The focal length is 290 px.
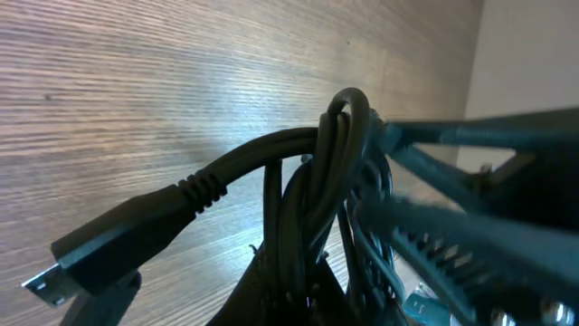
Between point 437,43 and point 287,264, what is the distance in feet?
1.809

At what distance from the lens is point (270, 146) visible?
9.6cm

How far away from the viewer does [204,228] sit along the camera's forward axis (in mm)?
221

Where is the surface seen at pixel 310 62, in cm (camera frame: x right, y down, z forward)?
(1.9, -9.5, 27.4)

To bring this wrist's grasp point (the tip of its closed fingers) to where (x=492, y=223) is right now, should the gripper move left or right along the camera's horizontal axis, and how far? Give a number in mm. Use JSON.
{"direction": "right", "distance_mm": 62}

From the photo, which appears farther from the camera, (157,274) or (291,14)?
(291,14)

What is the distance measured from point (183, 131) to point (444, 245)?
164mm

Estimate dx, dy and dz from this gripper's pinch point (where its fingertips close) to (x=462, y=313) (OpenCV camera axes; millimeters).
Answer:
(66, 22, 13)

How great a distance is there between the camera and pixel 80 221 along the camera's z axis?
0.160 m

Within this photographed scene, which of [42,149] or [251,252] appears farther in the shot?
[251,252]

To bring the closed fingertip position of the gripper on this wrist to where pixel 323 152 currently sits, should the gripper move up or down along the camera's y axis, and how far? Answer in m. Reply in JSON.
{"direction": "up", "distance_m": 0.037}

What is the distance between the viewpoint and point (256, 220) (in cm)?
25.9

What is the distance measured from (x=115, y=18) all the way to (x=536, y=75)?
31.32 inches

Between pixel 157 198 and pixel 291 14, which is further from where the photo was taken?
pixel 291 14

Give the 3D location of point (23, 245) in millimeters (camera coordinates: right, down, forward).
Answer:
(-132, 40, 144)

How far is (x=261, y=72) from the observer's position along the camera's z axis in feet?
0.770

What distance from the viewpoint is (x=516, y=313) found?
0.326 feet

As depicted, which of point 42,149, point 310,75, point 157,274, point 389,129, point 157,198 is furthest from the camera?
point 310,75

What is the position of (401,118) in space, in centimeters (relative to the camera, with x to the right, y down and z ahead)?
(17.0, -7.0, 44.9)

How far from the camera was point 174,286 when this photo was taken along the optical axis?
0.210 m

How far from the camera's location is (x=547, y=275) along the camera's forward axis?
77mm

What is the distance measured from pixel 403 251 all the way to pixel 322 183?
47 mm

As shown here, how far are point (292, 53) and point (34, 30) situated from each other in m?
0.174

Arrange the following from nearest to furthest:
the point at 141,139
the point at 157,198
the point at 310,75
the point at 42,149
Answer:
1. the point at 157,198
2. the point at 42,149
3. the point at 141,139
4. the point at 310,75

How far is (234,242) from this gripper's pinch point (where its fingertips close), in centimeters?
16.1

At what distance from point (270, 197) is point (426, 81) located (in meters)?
0.500

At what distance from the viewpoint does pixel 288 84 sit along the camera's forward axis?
25.9 cm
